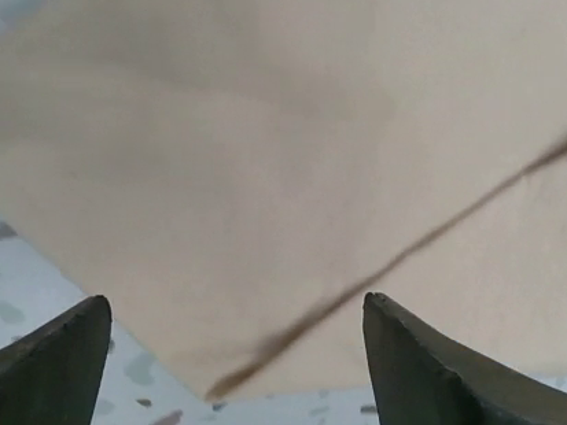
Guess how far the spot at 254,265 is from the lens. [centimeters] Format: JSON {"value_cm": 25.4}
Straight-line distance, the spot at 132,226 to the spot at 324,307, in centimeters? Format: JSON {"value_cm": 11.3}
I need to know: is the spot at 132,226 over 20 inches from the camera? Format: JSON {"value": false}
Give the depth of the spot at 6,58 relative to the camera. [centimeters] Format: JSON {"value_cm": 17.6}
